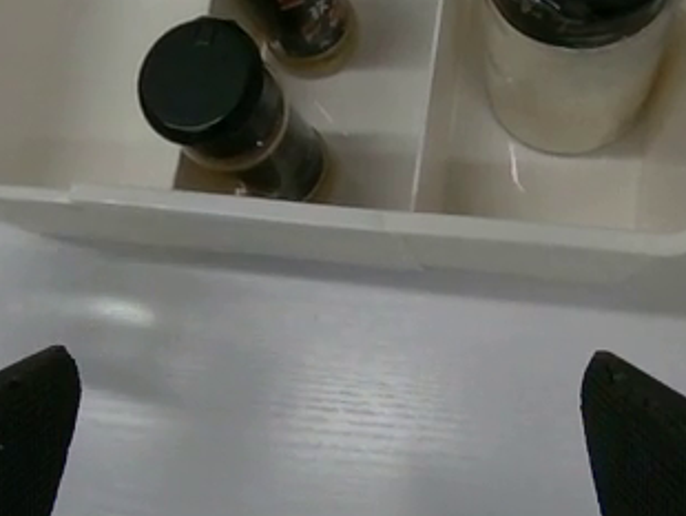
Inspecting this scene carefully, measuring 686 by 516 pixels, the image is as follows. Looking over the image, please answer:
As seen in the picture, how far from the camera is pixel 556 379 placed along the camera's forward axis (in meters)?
0.329

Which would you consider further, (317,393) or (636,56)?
(317,393)

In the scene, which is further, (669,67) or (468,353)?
(468,353)

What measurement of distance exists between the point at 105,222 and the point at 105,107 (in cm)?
9.6

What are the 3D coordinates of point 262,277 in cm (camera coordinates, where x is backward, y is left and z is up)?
(-36.4, 3.4, -0.8)

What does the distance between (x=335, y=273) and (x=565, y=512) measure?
0.128 metres

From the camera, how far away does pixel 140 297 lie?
37.5 centimetres

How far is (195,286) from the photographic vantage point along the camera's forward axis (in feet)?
1.214

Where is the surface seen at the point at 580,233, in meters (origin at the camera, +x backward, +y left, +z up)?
(-0.249, -0.069, 0.007)

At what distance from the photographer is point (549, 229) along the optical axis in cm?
25.1

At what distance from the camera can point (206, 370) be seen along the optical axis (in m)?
0.360

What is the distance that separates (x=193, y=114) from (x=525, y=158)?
5.74 inches

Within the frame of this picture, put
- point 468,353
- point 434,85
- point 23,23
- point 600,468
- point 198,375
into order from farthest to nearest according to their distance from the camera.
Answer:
1. point 23,23
2. point 198,375
3. point 468,353
4. point 434,85
5. point 600,468

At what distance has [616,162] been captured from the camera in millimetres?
339

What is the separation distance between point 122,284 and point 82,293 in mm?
19

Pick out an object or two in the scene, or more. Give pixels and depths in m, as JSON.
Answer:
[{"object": "tray", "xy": [297, 226], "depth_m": 0.276}, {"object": "table", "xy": [364, 466], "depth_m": 0.337}, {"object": "white jar", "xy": [585, 23], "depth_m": 0.247}]

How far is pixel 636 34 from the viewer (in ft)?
0.840

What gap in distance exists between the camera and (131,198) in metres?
0.282
